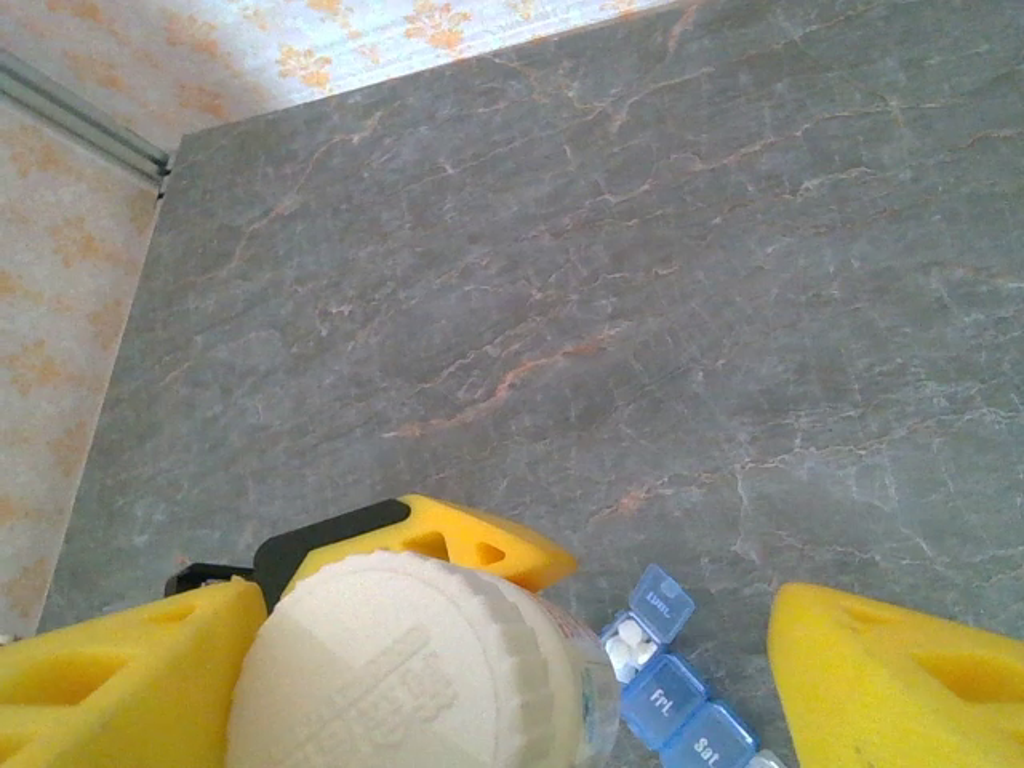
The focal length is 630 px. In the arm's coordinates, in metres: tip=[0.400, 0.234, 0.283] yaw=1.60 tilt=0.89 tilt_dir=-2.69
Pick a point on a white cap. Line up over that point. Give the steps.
White cap: pixel (396, 660)
Where the gripper would land: (520, 614)
Offset right in the picture ≈ -0.004 m
Offset up in the picture ≈ -0.005 m
Picture right, in the arm's axes = (cos(yaw), sin(yaw)) = (cos(1.60), sin(1.60)) = (-0.029, 1.000)
Picture up, in the arm's axes = (-sin(yaw), cos(yaw)) = (-1.000, -0.029)
Move = offset right × picture right + offset up × picture up = -0.004 × (-0.029, 1.000) + (-0.005) × (-1.000, -0.029) = (0.005, -0.004) m
New position = tip + move = (0.400, 0.234) + (0.005, -0.004) = (0.405, 0.230) m
Length of the move = √(0.005² + (-0.004)²) = 0.006 m
Lined up to begin with (within 0.02 m)? 0.006 < 0.02, so yes
